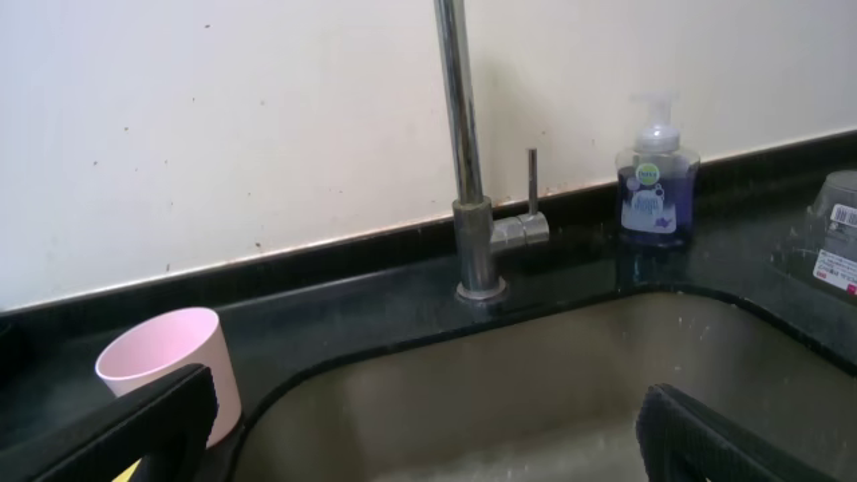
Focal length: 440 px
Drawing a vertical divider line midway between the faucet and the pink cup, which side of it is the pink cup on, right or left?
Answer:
Left.
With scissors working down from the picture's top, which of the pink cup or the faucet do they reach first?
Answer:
The faucet.
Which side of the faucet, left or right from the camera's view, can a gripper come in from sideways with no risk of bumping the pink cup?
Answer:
Right.
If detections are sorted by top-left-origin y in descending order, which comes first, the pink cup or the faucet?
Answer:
The pink cup.
